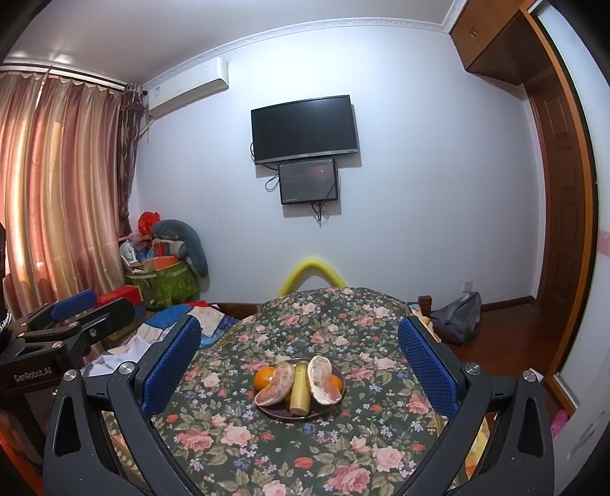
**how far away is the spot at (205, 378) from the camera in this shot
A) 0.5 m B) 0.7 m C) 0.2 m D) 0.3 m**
A

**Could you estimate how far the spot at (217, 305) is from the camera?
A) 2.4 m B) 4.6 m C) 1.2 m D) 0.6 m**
C

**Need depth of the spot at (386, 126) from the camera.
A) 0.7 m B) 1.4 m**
B

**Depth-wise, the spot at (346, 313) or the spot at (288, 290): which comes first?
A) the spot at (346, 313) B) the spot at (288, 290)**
A

